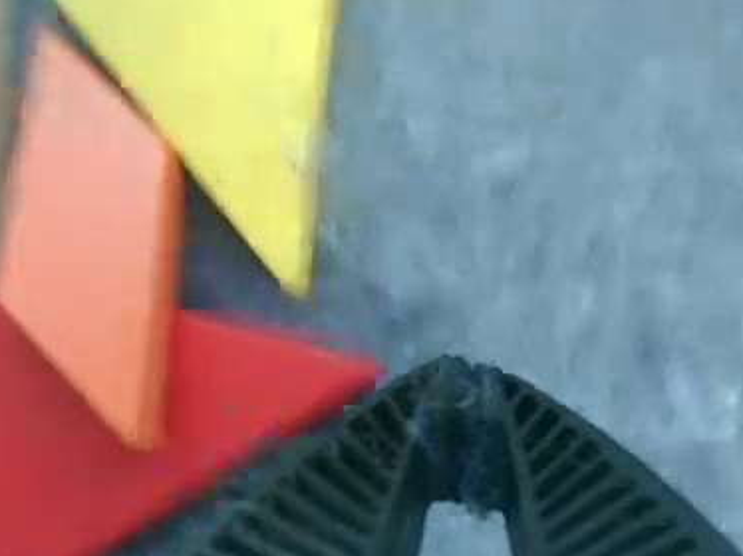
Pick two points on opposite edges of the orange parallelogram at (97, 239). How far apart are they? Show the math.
Actual span ≈ 3.0 cm
Opposite edges: (0, 230), (180, 247)
Span in the image = √((180 - 0)² + (247 - 230)²) = 181 px
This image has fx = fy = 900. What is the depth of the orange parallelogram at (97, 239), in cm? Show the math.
Depth = focal length · actual span / span in the image = 900 · 3.0 / 181 = 14.9 cm
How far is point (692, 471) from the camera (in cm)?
14.5
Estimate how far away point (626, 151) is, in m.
0.156
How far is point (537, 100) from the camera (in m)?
0.160
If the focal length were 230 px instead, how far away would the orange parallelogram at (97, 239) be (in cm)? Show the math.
Depth = focal length · actual span / span in the image = 230 · 3.0 / 181 = 3.8 cm
